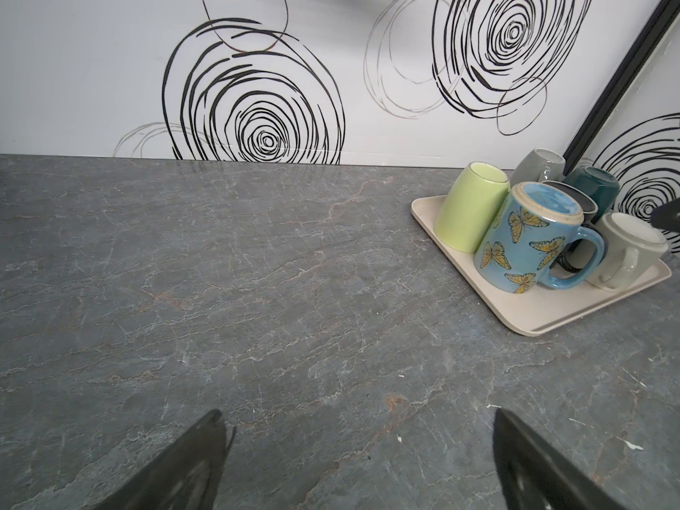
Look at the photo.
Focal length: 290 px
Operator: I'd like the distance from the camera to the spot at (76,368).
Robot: 25.6 cm
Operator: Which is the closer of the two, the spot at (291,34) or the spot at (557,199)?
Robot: The spot at (557,199)
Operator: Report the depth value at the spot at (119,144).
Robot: 52.1 cm
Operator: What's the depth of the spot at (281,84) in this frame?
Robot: 51.8 cm
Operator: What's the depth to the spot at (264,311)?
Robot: 31.4 cm
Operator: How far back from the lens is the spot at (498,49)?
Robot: 53.9 cm
